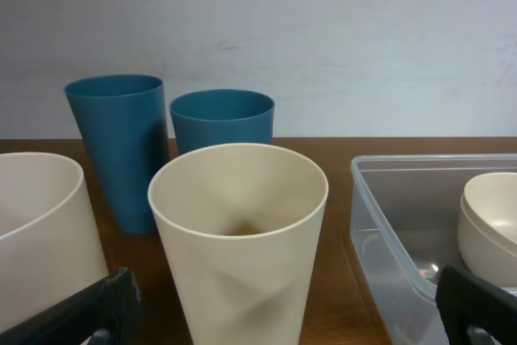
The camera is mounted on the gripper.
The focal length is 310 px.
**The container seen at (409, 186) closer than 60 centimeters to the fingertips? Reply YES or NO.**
YES

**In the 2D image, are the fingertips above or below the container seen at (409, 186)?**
below

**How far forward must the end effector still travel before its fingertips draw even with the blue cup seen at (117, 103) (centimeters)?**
20.7

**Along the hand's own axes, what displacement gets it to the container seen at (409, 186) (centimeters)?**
13.5 right, 9.9 down and 24.5 forward

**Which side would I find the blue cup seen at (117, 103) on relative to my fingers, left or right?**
left

